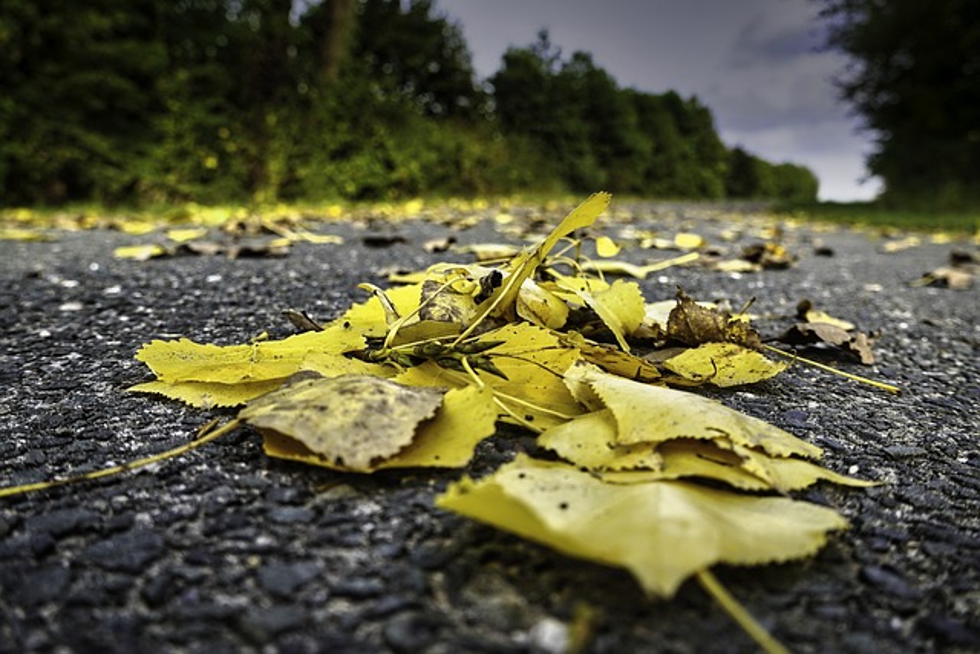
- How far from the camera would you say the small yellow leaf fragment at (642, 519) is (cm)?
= 17.5
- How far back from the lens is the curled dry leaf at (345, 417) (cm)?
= 21.6
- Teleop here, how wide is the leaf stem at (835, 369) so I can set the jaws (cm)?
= 0.2
